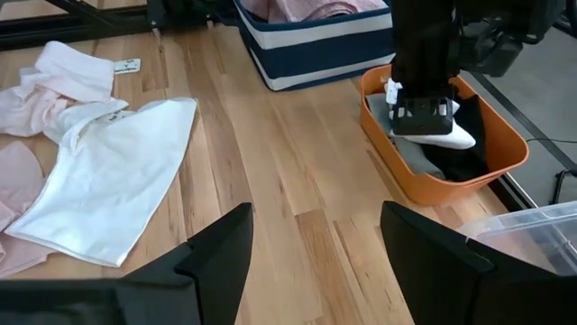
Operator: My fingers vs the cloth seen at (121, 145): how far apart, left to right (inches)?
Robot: About 9.9 inches to the left.
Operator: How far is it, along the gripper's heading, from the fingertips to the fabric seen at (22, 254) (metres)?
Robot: Approx. 0.167 metres.
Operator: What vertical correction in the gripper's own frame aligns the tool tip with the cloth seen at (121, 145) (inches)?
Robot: The up/down offset of the cloth seen at (121, 145) from the tool axis, in the end effector's frame, is 2.5 inches down.
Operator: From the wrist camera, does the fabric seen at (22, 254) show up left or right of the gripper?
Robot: Left!
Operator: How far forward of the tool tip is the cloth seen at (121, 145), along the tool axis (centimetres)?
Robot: 28.9 centimetres or so.
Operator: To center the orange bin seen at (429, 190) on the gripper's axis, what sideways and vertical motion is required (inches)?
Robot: It's 5.9 inches to the right and 3.8 inches down.
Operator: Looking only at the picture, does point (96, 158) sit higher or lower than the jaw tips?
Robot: Point (96, 158) is higher in the picture.
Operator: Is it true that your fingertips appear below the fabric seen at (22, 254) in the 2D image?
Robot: No.
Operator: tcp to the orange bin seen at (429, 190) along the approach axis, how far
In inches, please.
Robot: The orange bin seen at (429, 190): 8.5 inches.
